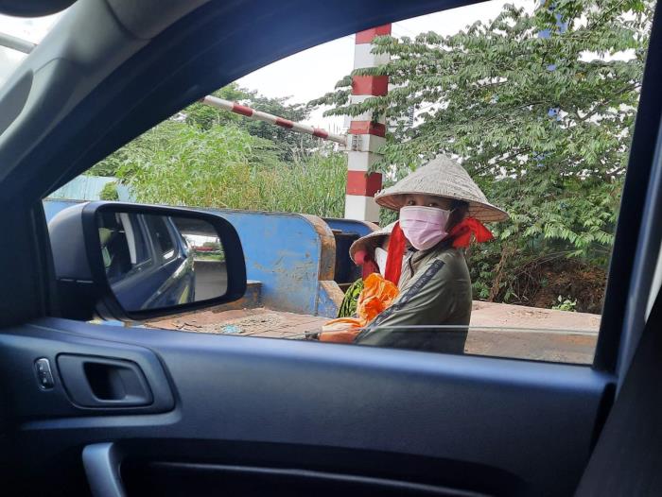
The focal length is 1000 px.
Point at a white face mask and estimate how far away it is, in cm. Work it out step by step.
Pixel: (424, 225)
Opposite edges: (400, 220), (447, 233)
Apparent size = √((447 − 400)² + (233 − 220)²) = 49 px
Physical size ≈ 15.6 cm
Depth = focal length × physical size ÷ apparent size = 1000 × 15.6 ÷ 49 = 318.4 cm
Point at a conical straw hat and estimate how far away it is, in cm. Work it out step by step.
Pixel: (444, 187)
Opposite edges: (378, 193), (507, 215)
Apparent size = √((507 − 378)² + (215 − 193)²) = 131 px
Physical size ≈ 40.0 cm
Depth = focal length × physical size ÷ apparent size = 1000 × 40.0 ÷ 131 = 305.3 cm
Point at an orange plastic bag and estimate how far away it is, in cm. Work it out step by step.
Pixel: (365, 310)
Opposite edges: (322, 341), (391, 282)
Apparent size = √((391 − 322)² + (341 − 282)²) = 91 px
Physical size ≈ 28.3 cm
Depth = focal length × physical size ÷ apparent size = 1000 × 28.3 ÷ 91 = 311.0 cm
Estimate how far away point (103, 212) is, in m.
2.779
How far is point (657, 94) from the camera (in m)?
2.356
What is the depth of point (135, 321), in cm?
285.4
